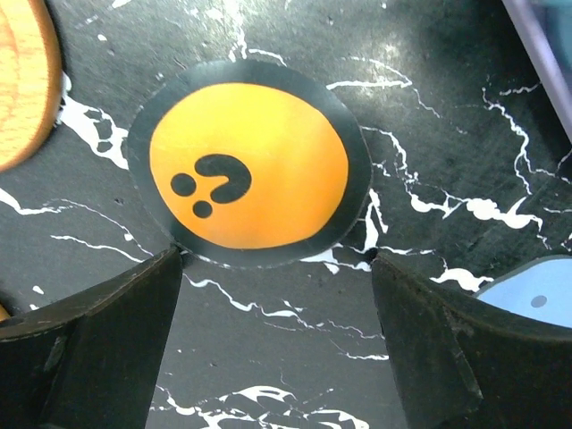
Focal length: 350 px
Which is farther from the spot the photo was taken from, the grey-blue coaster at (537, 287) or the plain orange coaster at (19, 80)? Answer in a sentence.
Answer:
Of the pair the grey-blue coaster at (537, 287) and the plain orange coaster at (19, 80), the one farther out is the grey-blue coaster.
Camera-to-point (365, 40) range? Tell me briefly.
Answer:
Point (365, 40) has a depth from the camera of 0.116 m.
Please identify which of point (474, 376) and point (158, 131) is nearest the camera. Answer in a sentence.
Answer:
Comparing how far point (474, 376) and point (158, 131) are from the camera, the nearer is point (474, 376).
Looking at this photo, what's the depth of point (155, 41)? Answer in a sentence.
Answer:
The estimated depth of point (155, 41) from the camera is 0.116 m.
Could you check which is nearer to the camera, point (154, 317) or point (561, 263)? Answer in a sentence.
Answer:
Between point (154, 317) and point (561, 263), the lens is nearest to point (154, 317).
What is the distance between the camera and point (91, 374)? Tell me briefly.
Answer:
The depth at point (91, 374) is 0.081 m.
